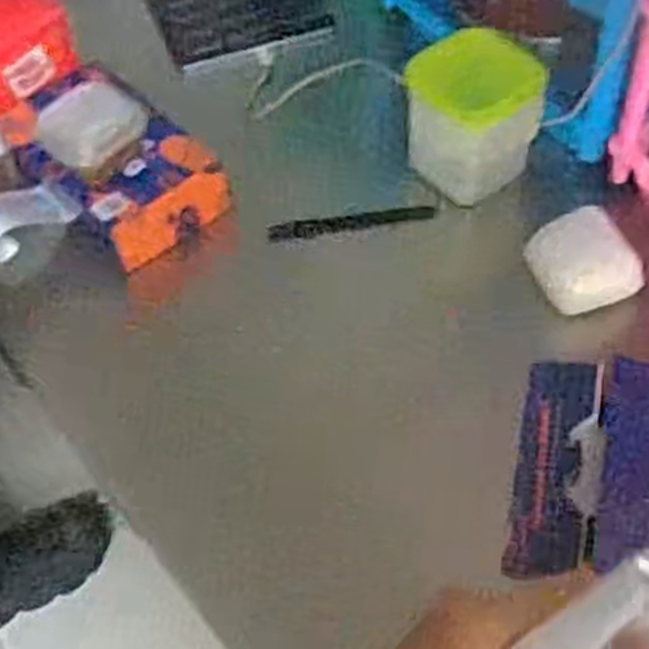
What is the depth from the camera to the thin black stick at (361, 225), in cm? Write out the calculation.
Edges: (266, 234), (436, 212)
Real size across the line of sight ~ 14.6 cm
Apparent size = sqrt((436 - 266)**2 + (234 - 212)**2) = 171 px
Focal length ~ 1000 px
Distance from the camera = focal length * real size / apparent size = 1000 * 14.6 / 171 = 85.4 cm
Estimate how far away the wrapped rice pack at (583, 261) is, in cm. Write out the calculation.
Edges: (559, 216), (613, 306)
Real size across the line of sight ~ 8.4 cm
Apparent size = sqrt((613 - 559)**2 + (306 - 216)**2) = 105 px
Distance from the camera = focal length * real size / apparent size = 1000 * 8.4 / 105 = 80.0 cm
